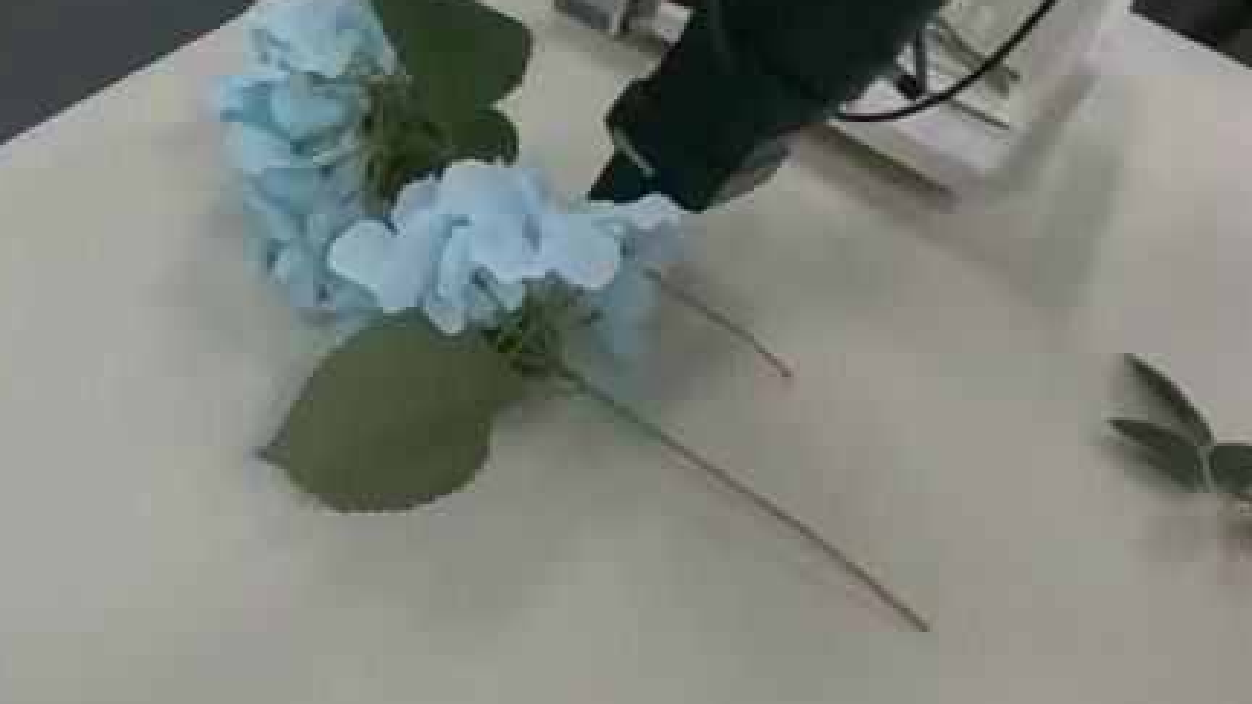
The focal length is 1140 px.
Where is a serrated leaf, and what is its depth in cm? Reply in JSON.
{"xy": [398, 409], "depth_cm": 45.8}
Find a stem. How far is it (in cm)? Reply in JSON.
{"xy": [583, 383], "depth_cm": 51.1}
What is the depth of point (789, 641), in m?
0.466
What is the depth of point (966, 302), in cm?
66.5
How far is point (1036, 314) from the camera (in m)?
0.675
